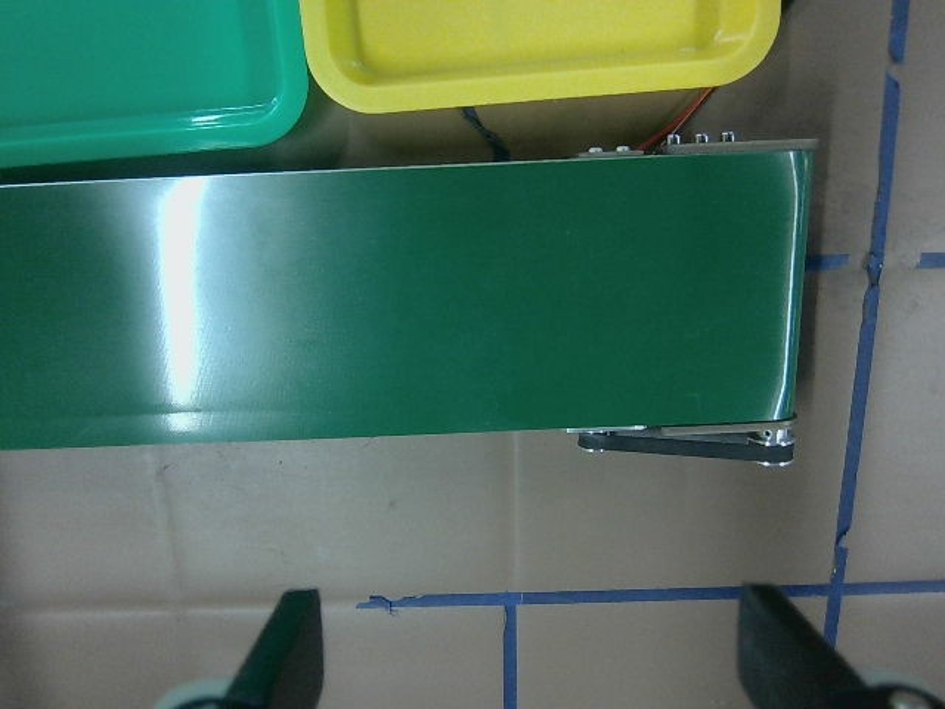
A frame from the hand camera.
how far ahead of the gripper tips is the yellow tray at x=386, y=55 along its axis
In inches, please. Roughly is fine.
10
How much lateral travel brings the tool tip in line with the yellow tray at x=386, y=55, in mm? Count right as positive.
-66
